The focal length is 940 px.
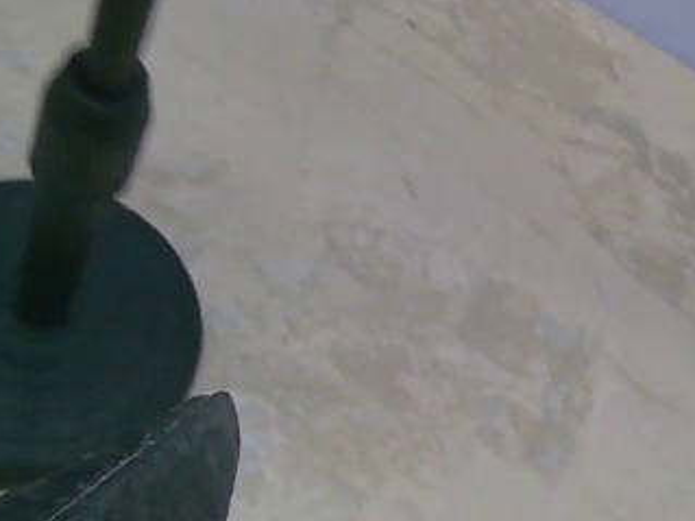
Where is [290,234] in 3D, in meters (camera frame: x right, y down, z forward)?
(-0.022, -0.011, 0.402)

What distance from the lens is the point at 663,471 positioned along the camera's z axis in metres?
0.416

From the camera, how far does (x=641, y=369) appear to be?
1.435 feet

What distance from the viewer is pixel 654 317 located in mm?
456

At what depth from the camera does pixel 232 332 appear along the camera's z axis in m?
0.373

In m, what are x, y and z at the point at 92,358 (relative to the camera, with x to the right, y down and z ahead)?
(-0.082, 0.033, 0.332)

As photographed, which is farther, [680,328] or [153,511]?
[680,328]

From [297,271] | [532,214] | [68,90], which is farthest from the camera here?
[532,214]

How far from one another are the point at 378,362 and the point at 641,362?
0.454 ft

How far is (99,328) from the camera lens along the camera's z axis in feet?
1.104

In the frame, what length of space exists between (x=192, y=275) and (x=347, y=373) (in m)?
0.071

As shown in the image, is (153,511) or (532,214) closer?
(153,511)

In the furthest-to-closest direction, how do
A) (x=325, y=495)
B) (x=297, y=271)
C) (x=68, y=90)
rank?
(x=297, y=271) → (x=325, y=495) → (x=68, y=90)

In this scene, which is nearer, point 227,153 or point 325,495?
point 325,495

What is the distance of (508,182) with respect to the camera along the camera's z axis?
46.1 centimetres

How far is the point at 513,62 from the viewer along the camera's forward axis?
501 millimetres

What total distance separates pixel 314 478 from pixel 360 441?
0.024 metres

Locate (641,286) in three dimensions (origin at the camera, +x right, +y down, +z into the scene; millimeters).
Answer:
(150, 14, 462)

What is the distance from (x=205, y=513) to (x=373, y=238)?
284 millimetres

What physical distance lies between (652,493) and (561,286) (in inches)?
4.14

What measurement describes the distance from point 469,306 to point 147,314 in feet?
0.468

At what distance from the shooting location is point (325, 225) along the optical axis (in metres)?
0.411

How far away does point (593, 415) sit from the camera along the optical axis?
416 millimetres
